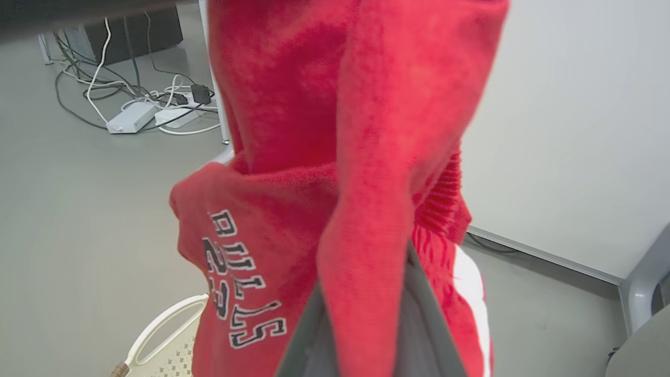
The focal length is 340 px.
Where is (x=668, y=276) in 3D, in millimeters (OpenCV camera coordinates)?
(611, 161, 535)

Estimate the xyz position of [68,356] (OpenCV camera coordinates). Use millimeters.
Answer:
(-423, 267, 564)

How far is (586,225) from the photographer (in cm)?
56.5

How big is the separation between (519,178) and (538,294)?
0.259 metres

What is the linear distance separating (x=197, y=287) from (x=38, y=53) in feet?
6.023

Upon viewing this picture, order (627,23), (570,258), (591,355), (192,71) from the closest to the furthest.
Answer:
(627,23) < (591,355) < (570,258) < (192,71)

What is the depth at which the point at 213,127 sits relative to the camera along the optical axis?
1.206 meters

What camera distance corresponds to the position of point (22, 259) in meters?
0.731

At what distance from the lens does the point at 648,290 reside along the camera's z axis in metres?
0.548

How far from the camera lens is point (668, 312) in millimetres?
337

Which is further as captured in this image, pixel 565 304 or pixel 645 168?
pixel 565 304

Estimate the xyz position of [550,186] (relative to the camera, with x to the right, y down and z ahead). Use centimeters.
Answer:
(38.6, -0.5, 56.5)

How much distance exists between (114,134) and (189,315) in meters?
0.926

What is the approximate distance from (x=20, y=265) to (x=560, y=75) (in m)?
1.049

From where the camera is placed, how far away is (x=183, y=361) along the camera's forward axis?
466 mm

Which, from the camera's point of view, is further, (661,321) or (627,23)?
(627,23)

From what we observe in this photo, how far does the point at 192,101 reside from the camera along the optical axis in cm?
130.9

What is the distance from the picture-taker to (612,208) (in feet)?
1.733

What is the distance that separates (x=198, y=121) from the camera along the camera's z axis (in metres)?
1.249

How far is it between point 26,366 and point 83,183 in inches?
20.35

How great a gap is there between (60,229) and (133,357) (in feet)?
1.827

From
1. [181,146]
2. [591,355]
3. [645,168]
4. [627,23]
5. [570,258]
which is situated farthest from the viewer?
[181,146]

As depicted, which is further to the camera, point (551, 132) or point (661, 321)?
point (551, 132)
